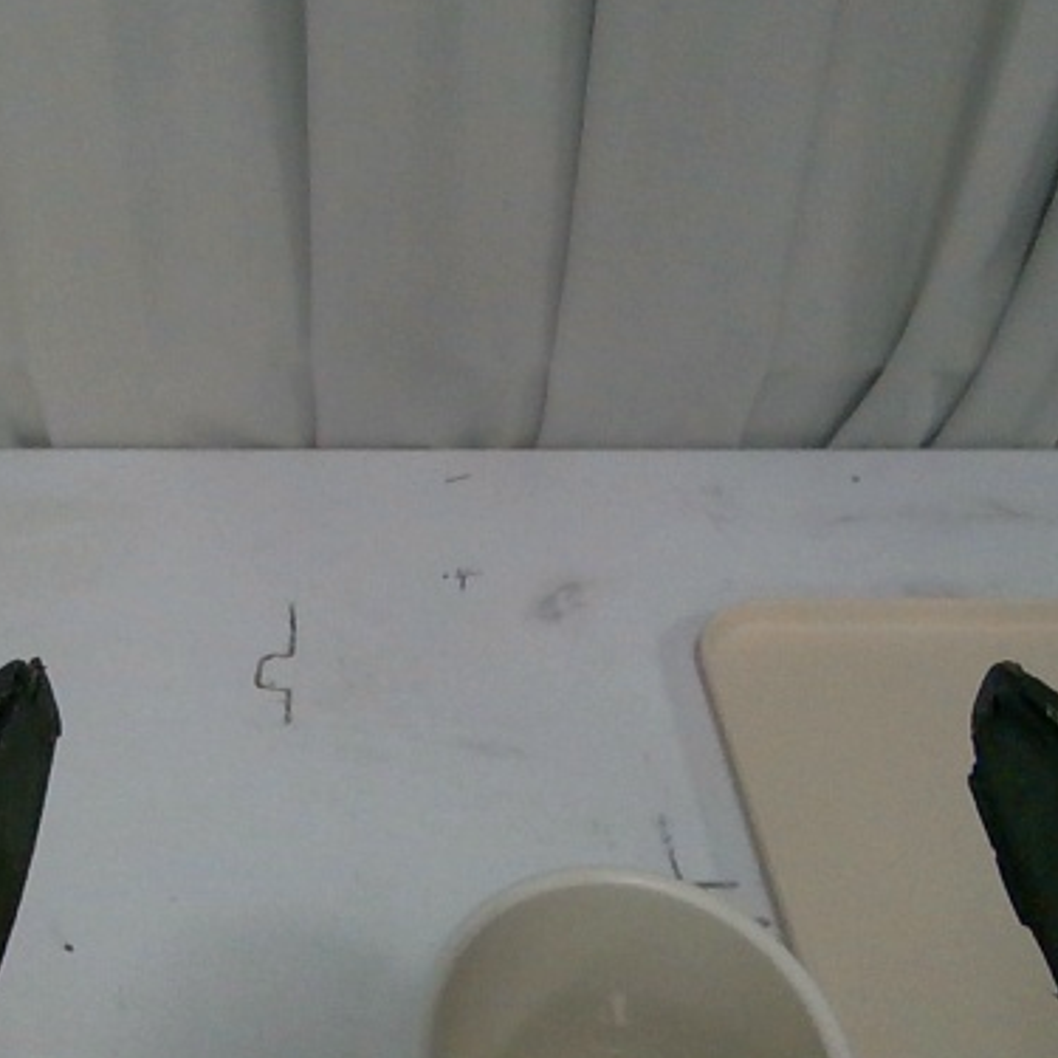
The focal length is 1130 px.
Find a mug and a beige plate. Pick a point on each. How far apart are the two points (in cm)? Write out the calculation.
Mug: pixel (593, 980), depth: about 30.2 cm
Beige plate: pixel (844, 698), depth: about 45.5 cm
Gap across the image: about 13.6 cm
Depth gap = 45.5 - 30.2 = 15.3 cm
Distance = sqrt(gap across the image^2 + depth gap^2) = sqrt(13.6^2 + 15.3^2) = 20.5 cm
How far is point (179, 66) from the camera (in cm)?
47.7
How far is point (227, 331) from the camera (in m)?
0.561
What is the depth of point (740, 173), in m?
0.506
